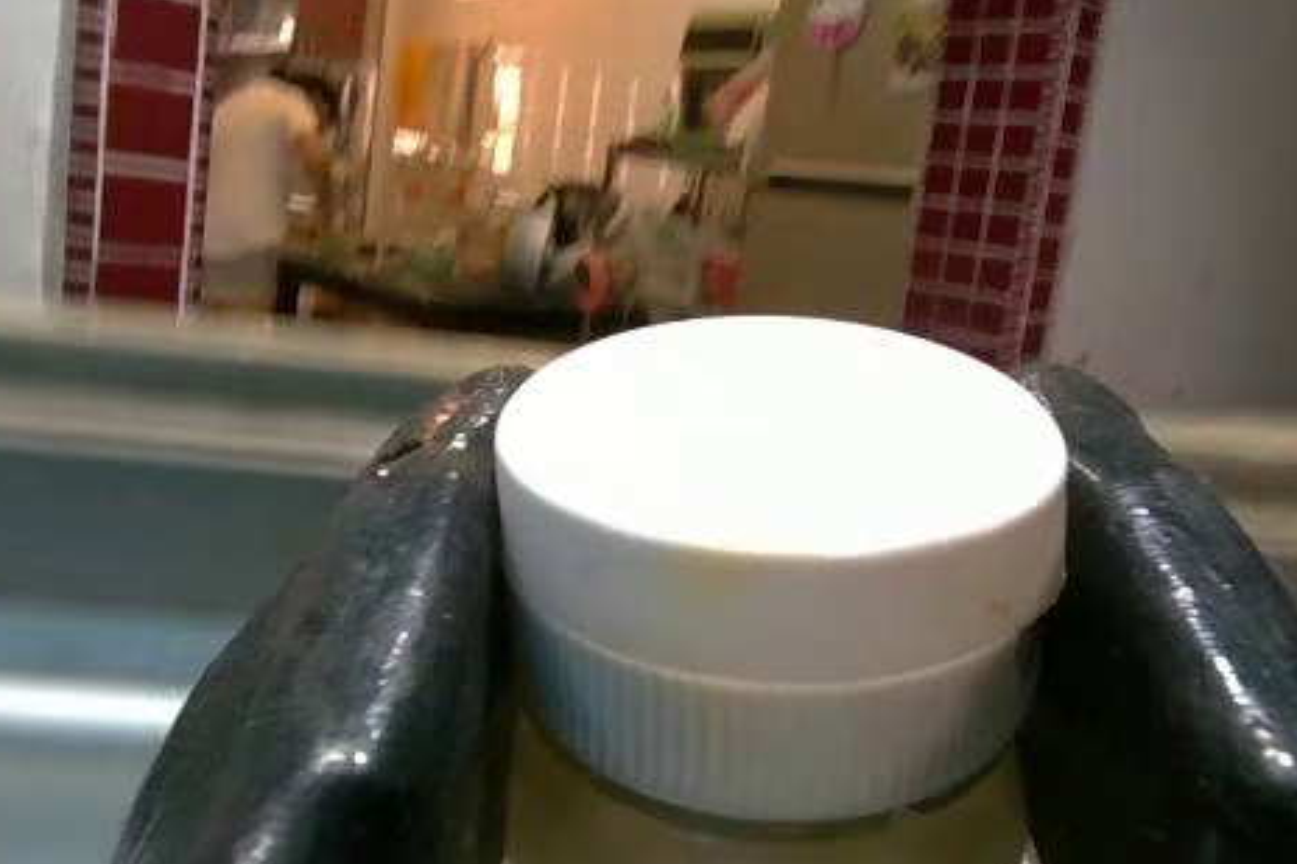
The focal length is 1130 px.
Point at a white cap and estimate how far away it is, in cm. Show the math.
Location: (786, 527)
Edge pixels: (510, 569), (1060, 569)
Size in pixels = 1060 - 510 = 550 px
Actual size ≈ 3.3 cm
Distance from the camera = focal length · actual size / size in pixels = 1130 · 3.3 / 550 = 6.8 cm
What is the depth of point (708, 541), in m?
0.06
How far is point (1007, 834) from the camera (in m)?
0.07
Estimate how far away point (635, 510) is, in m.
0.06
